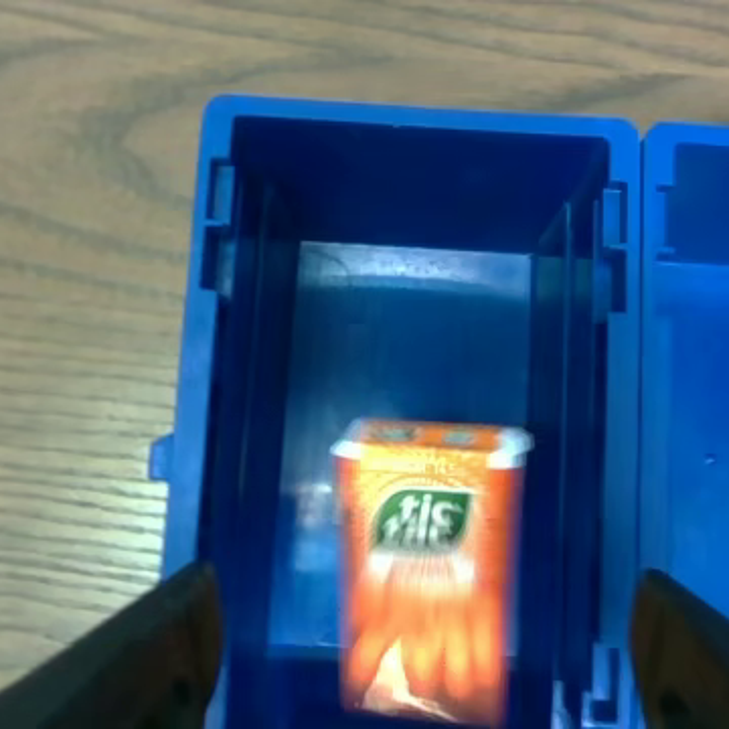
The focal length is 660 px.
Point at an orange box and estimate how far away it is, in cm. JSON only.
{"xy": [428, 474], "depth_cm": 15.9}
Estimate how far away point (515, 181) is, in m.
0.171
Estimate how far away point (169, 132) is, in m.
0.229
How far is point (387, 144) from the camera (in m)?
0.155
